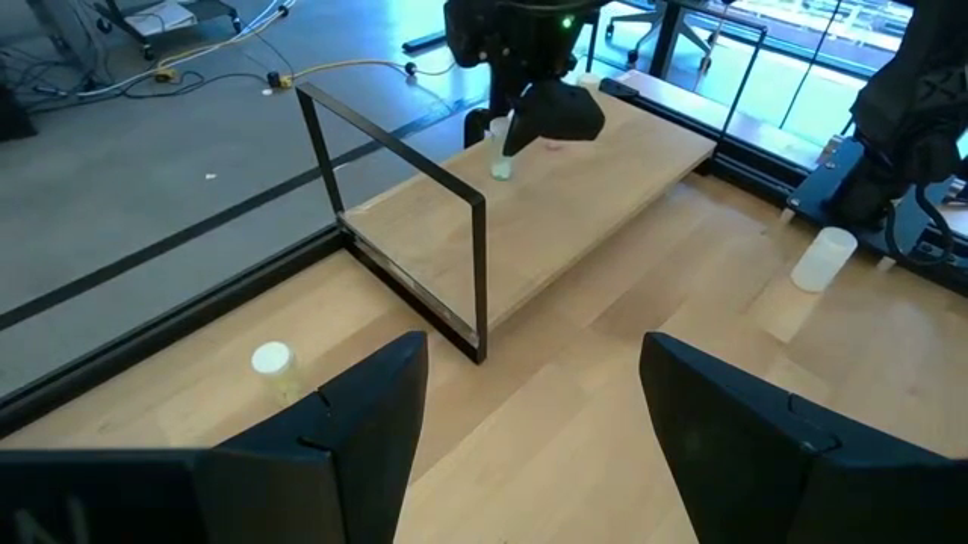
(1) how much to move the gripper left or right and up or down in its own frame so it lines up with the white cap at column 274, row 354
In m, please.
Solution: left: 0.165 / down: 0.118
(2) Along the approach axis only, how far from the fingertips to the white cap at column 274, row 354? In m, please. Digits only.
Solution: 0.214
